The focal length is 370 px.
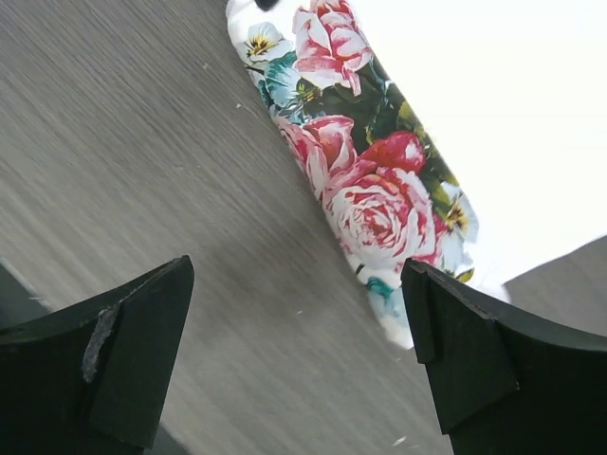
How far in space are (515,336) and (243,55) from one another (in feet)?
0.659

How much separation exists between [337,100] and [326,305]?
13.0 centimetres

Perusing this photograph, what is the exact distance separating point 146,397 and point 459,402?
8.9 cm

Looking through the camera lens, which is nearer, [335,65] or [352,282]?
[335,65]

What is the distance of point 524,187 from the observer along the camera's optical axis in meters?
0.275

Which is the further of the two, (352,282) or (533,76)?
(533,76)

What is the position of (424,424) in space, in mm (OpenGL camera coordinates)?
(81, -133, -249)

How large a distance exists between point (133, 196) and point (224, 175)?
59 mm

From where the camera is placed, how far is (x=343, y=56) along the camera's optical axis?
202 mm

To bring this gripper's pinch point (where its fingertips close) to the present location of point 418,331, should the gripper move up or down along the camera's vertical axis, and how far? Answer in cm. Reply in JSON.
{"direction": "down", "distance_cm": 2.1}

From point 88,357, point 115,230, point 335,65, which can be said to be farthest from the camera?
point 115,230

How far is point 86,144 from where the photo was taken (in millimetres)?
234

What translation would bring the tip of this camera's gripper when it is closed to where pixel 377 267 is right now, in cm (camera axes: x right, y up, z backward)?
(4.3, -0.5, -5.9)

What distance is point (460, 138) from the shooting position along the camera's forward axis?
0.882 ft

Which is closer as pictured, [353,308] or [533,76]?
[353,308]

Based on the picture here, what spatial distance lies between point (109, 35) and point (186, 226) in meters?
0.136

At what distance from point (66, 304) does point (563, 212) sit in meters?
0.350

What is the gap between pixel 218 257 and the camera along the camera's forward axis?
0.239m

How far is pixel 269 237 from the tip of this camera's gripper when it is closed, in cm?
9.9

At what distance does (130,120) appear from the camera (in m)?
0.239

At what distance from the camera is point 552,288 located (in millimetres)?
272

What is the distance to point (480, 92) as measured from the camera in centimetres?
27.7

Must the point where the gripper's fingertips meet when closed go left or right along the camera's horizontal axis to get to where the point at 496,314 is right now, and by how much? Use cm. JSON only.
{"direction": "right", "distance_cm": 5.0}

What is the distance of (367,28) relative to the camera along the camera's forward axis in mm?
267

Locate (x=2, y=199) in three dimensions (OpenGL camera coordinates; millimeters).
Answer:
(-184, 17, -224)

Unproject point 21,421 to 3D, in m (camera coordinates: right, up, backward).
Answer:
(-0.050, -0.034, -0.065)

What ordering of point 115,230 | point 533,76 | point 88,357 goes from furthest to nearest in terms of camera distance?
point 533,76 → point 115,230 → point 88,357
